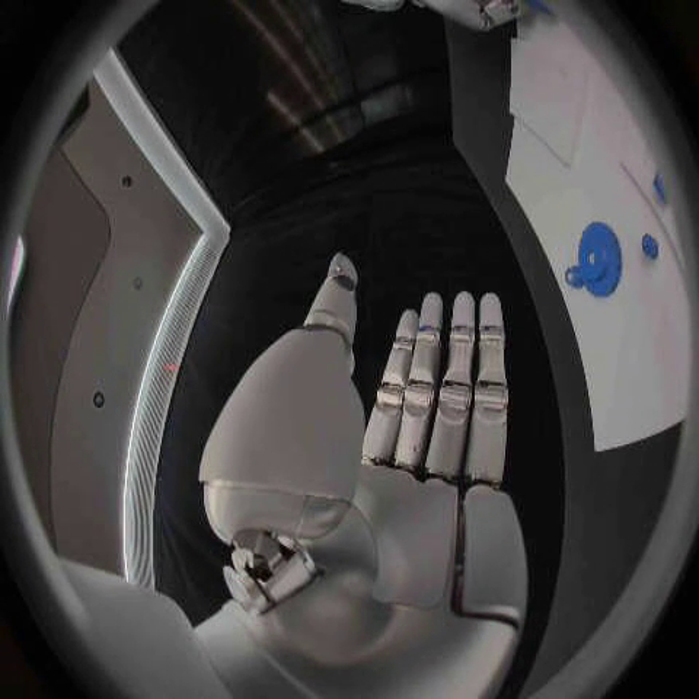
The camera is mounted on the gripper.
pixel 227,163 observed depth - 0.982 metres
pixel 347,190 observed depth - 0.987 metres
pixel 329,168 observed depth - 1.001 metres
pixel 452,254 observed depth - 0.654 metres
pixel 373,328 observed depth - 0.680 metres
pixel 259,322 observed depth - 0.895 metres
